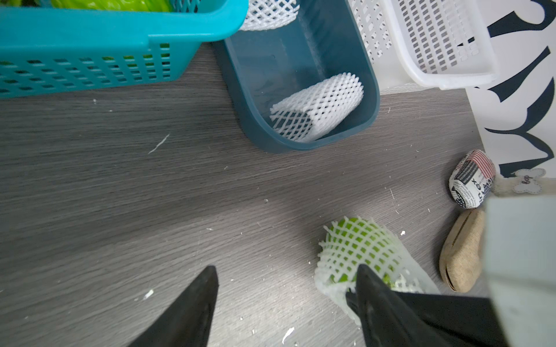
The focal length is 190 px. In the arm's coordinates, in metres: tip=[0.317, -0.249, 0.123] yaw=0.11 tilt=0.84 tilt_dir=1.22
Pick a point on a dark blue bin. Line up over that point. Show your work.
Dark blue bin: pixel (273, 63)
Spot straight below the gripper: (234, 250)
Gap right in the image ≈ 0.031 m
Gap up in the image ≈ 0.201 m
Image right, in the arm's axes = (cos(yaw), sin(yaw)) = (cos(0.11), sin(0.11)) = (0.994, 0.110)
Image up, in the arm's axes = (-sin(yaw), cos(yaw)) = (-0.110, 0.994)
Move = gap right × image right + gap up × image up = 0.031 × (0.994, 0.110) + 0.201 × (-0.110, 0.994) = (0.009, 0.203) m
Goal = tip + move = (0.317, -0.249) + (0.009, 0.203) = (0.326, -0.046) m
Length of the move = √(0.009² + 0.203²) = 0.203 m
Lined up before moving (within 0.02 m)? 0.203 ≥ 0.02, so no
